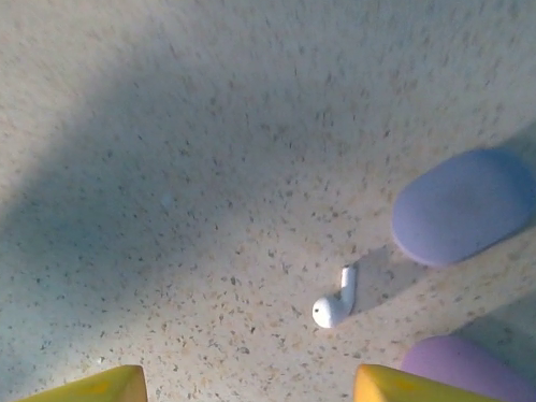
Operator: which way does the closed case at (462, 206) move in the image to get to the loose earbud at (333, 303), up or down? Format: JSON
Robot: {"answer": "down"}
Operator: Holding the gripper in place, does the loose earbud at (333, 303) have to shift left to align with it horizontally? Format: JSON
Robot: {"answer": true}
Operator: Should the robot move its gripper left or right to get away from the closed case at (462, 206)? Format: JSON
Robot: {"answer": "left"}
